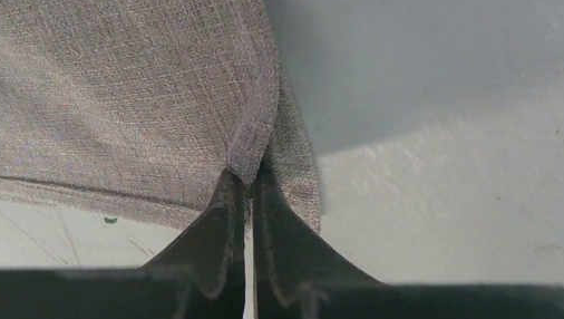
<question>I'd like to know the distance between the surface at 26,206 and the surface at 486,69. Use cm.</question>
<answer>20.0cm</answer>
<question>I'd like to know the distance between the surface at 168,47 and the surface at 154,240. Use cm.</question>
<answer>10.2cm</answer>
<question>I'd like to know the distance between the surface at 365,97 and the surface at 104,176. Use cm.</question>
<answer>10.8cm</answer>
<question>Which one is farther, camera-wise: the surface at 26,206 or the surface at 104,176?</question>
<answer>The surface at 26,206</answer>
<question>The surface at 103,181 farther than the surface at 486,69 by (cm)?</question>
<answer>7.4cm</answer>
